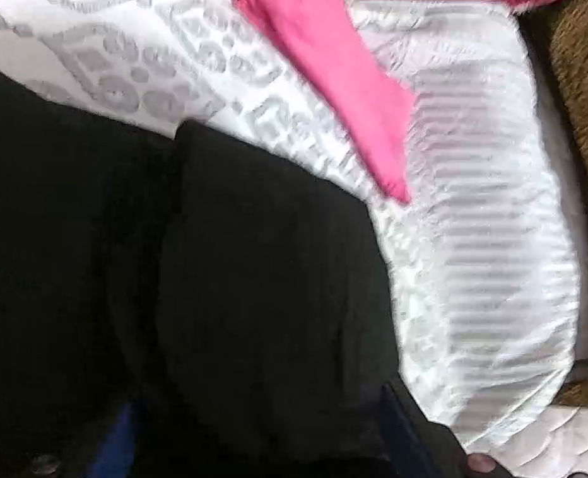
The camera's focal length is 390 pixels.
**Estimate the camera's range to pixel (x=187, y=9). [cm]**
23.0 cm

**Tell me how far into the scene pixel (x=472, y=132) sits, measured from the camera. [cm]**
54.5 cm

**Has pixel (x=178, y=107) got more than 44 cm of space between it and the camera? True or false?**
false

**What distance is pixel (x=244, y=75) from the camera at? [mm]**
264 mm

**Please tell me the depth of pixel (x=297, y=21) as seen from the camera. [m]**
0.322 m

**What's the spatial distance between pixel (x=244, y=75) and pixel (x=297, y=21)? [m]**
0.109 m

